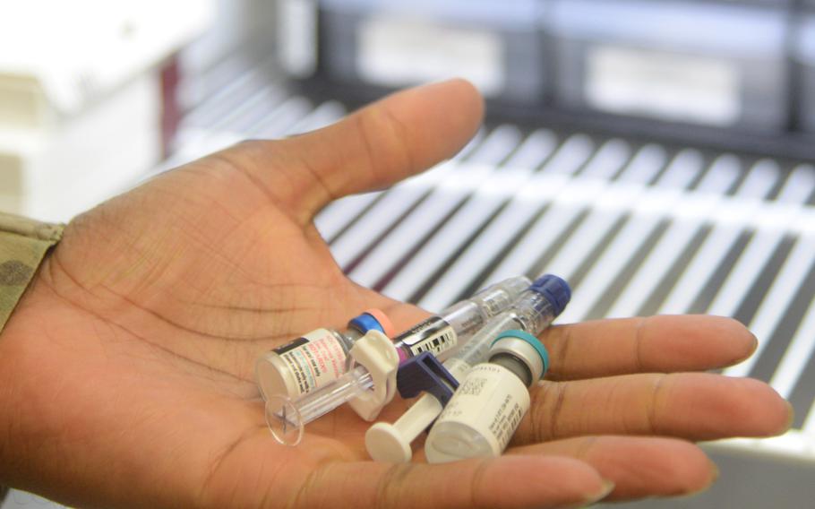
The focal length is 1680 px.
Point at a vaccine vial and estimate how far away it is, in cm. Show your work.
Location: (314, 358)
Edge pixels: (259, 386), (388, 318)
Size in the image = sqrt((388 - 259)**2 + (386 - 318)**2) = 146 px
Actual size ~ 3.8 cm
Distance = focal length * actual size / size in the image = 1680 * 3.8 / 146 = 43.7 cm
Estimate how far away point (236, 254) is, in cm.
48.3
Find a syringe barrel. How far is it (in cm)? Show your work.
Location: (458, 321)
Edge pixels: (399, 355), (530, 281)
Size in the image = sqrt((530 - 399)**2 + (355 - 281)**2) = 150 px
Actual size ~ 4.3 cm
Distance = focal length * actual size / size in the image = 1680 * 4.3 / 150 = 48.2 cm
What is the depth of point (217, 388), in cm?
44.7
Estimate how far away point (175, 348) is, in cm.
46.2
